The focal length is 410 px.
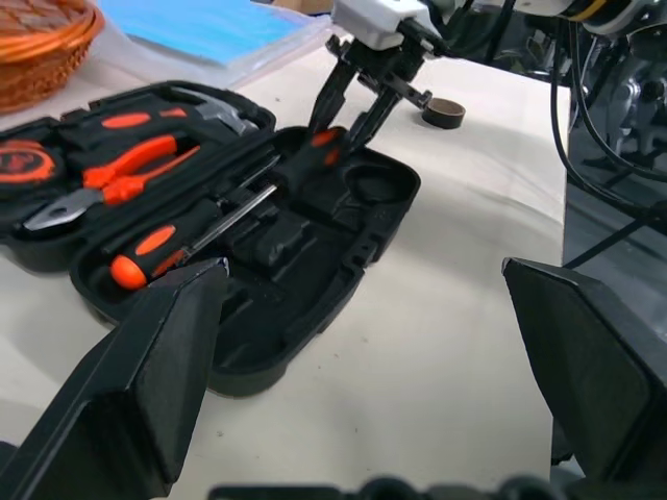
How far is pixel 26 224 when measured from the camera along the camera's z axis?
0.233m

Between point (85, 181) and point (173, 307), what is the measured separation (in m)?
0.241

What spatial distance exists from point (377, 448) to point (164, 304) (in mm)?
151

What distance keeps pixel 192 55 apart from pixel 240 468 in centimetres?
48.0

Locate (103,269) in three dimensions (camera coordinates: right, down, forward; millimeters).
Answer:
(-126, 9, 224)

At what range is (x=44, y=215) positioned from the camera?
0.790 feet

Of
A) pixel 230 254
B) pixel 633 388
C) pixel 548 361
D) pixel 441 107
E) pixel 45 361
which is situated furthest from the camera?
pixel 441 107

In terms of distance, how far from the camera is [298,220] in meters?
0.281

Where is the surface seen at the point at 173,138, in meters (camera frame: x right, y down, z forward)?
(-0.126, -0.090, 0.322)

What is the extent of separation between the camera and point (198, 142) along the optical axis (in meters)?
0.332

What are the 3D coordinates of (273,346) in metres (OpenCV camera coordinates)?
(-0.030, 0.048, 0.209)

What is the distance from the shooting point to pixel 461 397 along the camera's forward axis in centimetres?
21.5

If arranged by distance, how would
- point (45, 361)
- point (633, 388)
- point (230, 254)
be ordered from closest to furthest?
point (633, 388) < point (45, 361) < point (230, 254)

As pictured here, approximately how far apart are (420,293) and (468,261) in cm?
5.5

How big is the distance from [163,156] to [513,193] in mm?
302

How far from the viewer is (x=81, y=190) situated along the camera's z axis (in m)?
0.261

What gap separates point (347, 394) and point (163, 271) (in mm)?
123

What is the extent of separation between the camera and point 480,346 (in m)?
0.241

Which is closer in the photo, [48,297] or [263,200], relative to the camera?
[48,297]

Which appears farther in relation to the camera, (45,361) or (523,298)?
(45,361)

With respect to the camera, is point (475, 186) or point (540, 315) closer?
point (540, 315)

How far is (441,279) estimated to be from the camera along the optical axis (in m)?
0.279

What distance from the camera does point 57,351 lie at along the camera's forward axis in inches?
7.93
